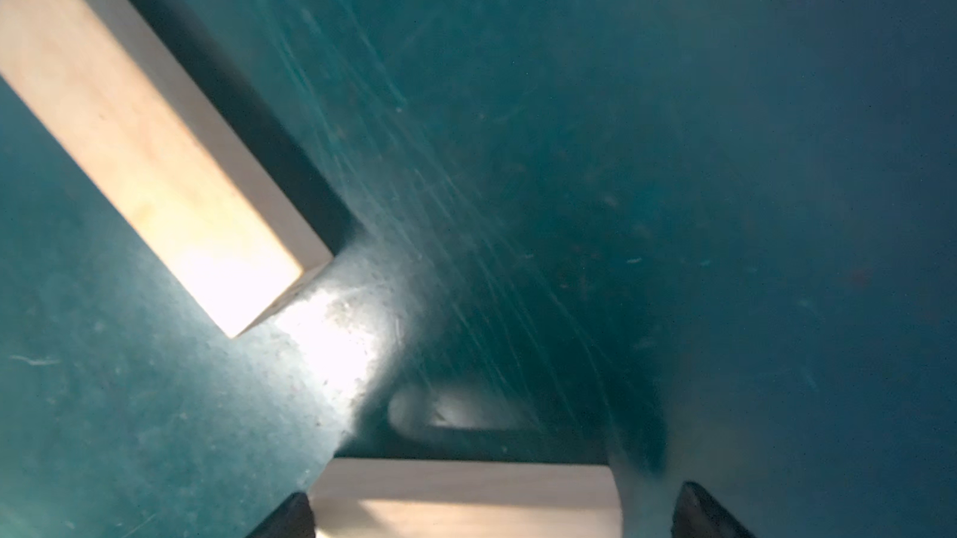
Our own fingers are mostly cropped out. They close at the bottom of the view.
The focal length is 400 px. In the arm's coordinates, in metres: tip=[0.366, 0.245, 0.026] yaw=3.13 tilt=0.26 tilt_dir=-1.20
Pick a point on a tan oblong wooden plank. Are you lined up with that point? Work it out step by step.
Tan oblong wooden plank: pixel (466, 535)
Going straight down, the gripper lands at: (479, 512)
Gap right in the picture: about -0.002 m
Gap up in the picture: about -0.002 m
Picture right, in the arm's axes = (cos(yaw), sin(yaw)) = (cos(3.13), sin(3.13)) = (-1.000, 0.012)
Picture up, in the arm's axes = (-sin(yaw), cos(yaw)) = (-0.012, -1.000)
Move = gap right * picture right + gap up * picture up = -0.002 * (-1.000, 0.012) + (-0.002) * (-0.012, -1.000) = (0.002, 0.002) m
Goal = tip + move = (0.366, 0.245) + (0.002, 0.002) = (0.368, 0.247) m
Distance to move = sqrt(0.002^2 + 0.002^2) = 0.003 m
Lined up (within 0.02 m)? 0.003 < 0.02, so yes
